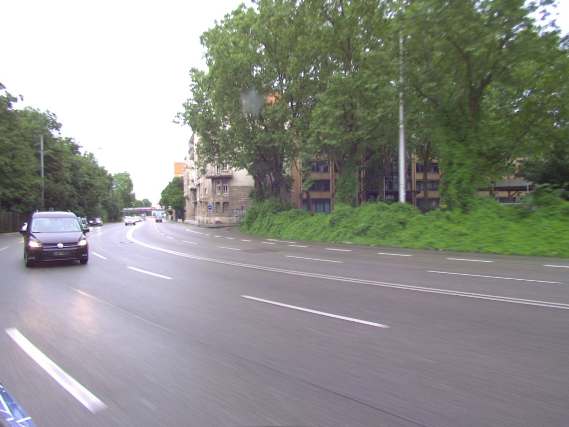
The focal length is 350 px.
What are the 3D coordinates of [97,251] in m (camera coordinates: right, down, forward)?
(-9.13, 1.81, 17.16)

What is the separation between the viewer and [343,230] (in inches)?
903

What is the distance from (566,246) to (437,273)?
8674mm

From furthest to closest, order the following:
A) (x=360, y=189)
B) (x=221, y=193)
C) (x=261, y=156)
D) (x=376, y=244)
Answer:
(x=221, y=193), (x=261, y=156), (x=360, y=189), (x=376, y=244)

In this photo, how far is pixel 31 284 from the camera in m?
8.19

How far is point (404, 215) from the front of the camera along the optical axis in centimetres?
2092

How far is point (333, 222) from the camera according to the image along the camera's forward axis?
23918mm

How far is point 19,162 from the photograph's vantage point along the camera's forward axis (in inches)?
1528

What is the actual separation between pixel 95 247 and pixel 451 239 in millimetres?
19213

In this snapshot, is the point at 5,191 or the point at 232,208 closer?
the point at 5,191

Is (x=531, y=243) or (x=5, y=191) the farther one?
(x=5, y=191)

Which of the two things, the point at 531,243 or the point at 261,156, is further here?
the point at 261,156

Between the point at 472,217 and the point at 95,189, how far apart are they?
79875 mm

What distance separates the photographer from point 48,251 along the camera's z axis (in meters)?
11.7

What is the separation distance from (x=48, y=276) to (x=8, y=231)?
3202 centimetres

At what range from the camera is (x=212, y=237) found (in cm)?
3090

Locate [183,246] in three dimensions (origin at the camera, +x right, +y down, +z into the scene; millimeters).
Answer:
(-5805, 1838, 20301)

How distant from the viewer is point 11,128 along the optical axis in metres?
36.7

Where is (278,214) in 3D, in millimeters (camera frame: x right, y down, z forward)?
(-552, 59, 30585)

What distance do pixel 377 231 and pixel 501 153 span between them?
8275 mm

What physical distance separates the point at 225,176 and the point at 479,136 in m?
42.4

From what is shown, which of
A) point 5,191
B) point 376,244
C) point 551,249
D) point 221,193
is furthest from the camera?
point 221,193

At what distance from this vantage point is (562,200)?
57.0 ft
